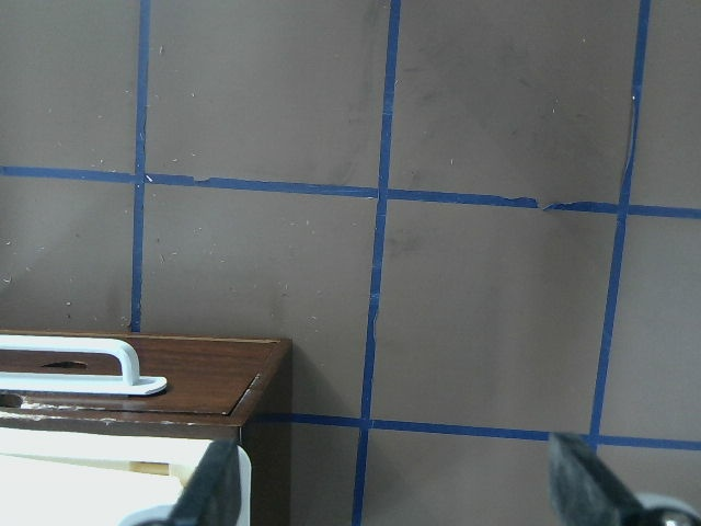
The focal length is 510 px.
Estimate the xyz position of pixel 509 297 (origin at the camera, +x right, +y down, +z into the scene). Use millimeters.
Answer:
(159, 33, 513)

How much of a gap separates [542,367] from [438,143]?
0.823 ft

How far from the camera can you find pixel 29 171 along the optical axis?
512 millimetres

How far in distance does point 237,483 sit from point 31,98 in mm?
514

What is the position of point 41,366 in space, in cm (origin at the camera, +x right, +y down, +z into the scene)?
(-26.1, 8.5, 42.6)

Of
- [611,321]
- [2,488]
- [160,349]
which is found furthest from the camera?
[611,321]

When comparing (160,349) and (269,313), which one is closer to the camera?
(160,349)

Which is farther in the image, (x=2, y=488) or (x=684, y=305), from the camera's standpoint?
(x=684, y=305)

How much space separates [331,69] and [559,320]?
337 millimetres

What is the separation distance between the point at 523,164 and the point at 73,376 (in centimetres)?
43.5

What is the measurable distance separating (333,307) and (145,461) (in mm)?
253

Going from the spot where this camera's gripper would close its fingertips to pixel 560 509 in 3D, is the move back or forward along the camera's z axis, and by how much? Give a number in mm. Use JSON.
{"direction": "back", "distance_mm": 22}

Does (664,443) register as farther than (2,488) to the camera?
Yes

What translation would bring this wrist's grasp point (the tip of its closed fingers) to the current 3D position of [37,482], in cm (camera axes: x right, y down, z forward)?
(-19.4, 6.9, 13.3)

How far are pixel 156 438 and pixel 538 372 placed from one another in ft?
1.226

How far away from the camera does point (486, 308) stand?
51.5cm

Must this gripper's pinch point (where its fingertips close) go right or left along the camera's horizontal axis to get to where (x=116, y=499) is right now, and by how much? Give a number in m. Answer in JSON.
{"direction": "left", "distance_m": 0.146}

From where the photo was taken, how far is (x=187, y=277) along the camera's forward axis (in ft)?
1.705

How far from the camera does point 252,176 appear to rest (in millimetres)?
507

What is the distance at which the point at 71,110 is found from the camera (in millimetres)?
504

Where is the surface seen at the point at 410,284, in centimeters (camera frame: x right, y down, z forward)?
(5.9, 2.0, 51.4)

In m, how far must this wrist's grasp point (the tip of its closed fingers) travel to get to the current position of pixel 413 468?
0.410

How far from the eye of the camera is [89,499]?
0.952 ft

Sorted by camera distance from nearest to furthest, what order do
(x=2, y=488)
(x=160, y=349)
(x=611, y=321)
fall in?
(x=2, y=488) → (x=160, y=349) → (x=611, y=321)

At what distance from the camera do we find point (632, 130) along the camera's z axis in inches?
19.36

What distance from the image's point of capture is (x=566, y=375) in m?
0.520

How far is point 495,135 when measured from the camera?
1.626 ft
